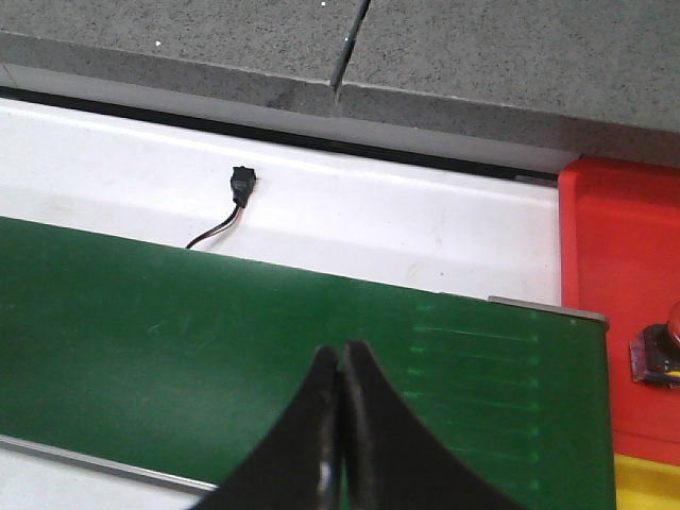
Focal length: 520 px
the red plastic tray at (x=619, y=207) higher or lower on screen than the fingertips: higher
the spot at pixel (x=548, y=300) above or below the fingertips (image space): above
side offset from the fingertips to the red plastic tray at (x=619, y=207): 25.2 centimeters to the right
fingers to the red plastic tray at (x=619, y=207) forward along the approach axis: 36.5 centimeters
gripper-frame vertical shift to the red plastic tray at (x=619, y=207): 6.7 centimeters down
